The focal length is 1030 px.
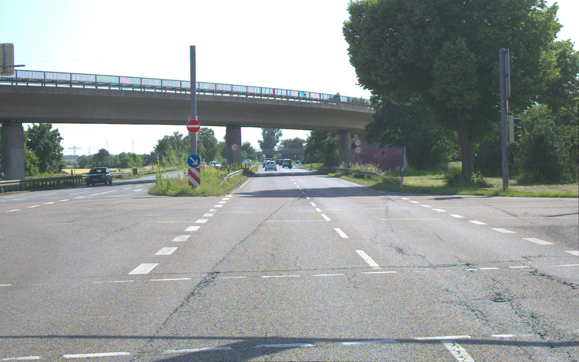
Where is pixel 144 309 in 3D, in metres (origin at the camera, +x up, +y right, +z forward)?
(-1.34, -1.47, 10.63)

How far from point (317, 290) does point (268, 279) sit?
3.89 ft

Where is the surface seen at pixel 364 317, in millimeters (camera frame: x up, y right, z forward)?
(-1360, 751, 10073)

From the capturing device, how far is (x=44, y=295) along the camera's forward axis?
1180 cm

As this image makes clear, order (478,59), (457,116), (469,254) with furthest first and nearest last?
(457,116), (478,59), (469,254)

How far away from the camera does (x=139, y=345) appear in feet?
27.7

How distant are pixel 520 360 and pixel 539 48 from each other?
47.7 m

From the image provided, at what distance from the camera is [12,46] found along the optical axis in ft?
143

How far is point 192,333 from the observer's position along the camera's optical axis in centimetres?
914

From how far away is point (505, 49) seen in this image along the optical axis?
52279 millimetres

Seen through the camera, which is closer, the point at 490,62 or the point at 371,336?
the point at 371,336

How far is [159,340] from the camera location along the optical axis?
8.77 m

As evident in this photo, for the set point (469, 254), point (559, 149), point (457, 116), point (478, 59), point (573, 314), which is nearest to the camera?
point (573, 314)

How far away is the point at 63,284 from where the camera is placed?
504 inches

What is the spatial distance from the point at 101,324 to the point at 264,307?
1.89 meters

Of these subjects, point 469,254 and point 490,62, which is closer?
point 469,254

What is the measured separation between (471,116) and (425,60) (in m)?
5.00

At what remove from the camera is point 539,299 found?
1139 centimetres

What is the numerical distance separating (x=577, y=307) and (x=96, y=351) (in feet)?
17.0

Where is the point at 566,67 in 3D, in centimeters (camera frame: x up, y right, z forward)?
(561, 1438, 5324)

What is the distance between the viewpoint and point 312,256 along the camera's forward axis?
53.8 feet

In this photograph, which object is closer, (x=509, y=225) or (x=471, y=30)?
(x=509, y=225)

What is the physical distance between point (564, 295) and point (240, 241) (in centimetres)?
886
